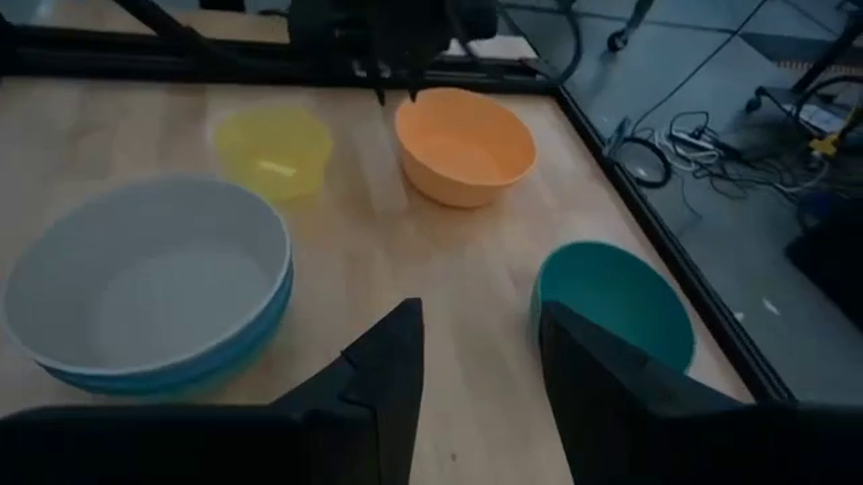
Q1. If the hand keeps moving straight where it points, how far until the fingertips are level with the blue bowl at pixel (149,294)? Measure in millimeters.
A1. 220 mm.

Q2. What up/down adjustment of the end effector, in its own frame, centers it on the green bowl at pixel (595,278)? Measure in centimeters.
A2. Down: 13.5 cm.

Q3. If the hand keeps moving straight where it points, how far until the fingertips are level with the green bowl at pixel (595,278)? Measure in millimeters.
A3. 314 mm.

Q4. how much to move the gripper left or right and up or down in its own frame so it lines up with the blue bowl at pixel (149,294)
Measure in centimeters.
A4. Left: 24.5 cm and down: 10.7 cm.

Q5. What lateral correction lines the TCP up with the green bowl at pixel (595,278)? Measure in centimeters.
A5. Right: 15.3 cm.

